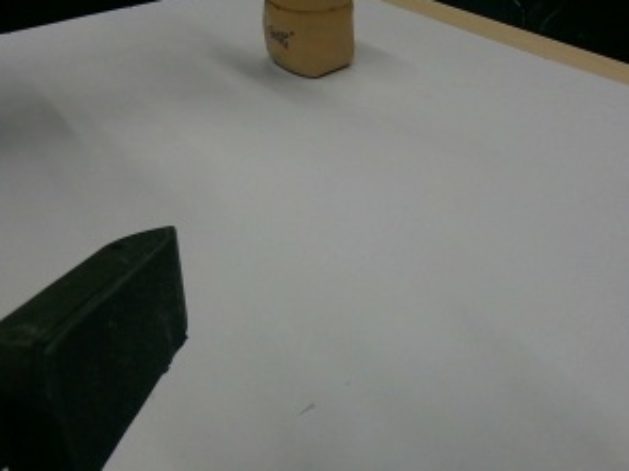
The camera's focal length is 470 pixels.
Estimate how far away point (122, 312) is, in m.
0.070
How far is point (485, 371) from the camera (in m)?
0.197
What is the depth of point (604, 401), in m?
0.187
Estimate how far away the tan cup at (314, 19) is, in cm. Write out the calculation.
Real size ≈ 7.4 cm
Edges: (265, 19), (352, 19)
Size in pixels = 352 - 265 = 87 px
Distance from the camera = focal length × real size / size in pixels = 470 × 7.4 / 87 = 40.0 cm
